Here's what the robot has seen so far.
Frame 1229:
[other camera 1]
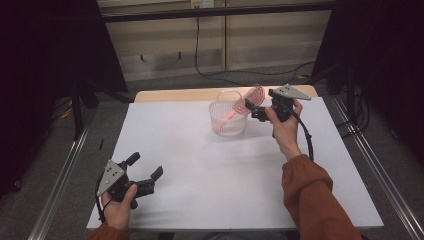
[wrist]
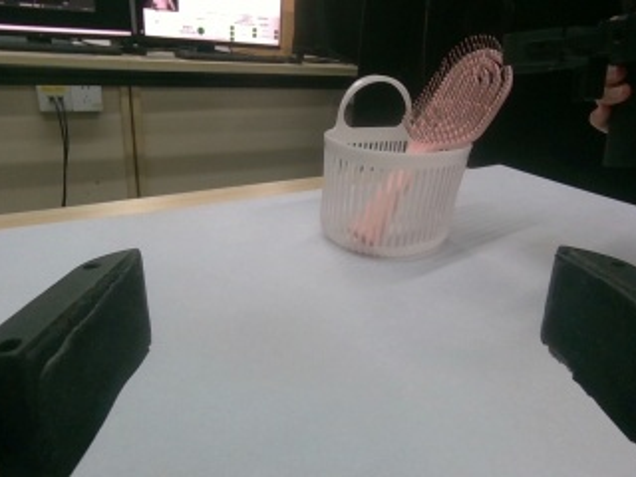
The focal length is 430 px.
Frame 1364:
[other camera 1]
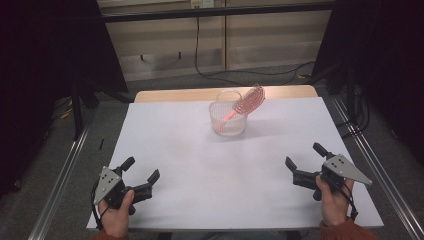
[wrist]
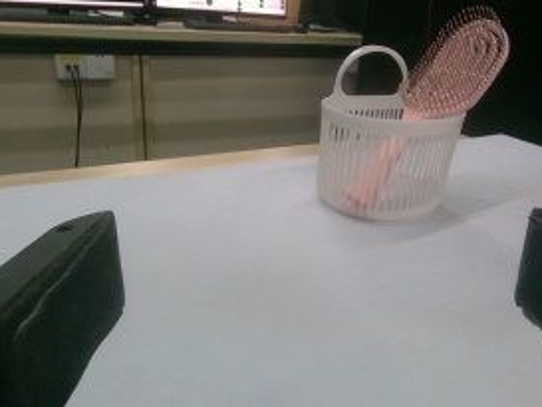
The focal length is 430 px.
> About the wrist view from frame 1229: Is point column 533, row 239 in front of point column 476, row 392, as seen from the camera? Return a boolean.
false
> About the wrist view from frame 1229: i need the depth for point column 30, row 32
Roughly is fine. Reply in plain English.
Its depth is about 1.42 meters.
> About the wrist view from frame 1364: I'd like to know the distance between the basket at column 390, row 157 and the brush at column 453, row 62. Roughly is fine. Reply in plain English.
~0.12 meters
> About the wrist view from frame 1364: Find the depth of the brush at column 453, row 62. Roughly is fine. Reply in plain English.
Looks like 0.39 meters.
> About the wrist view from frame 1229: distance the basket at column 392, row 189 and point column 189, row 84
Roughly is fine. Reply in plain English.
I'd say 1.18 meters.
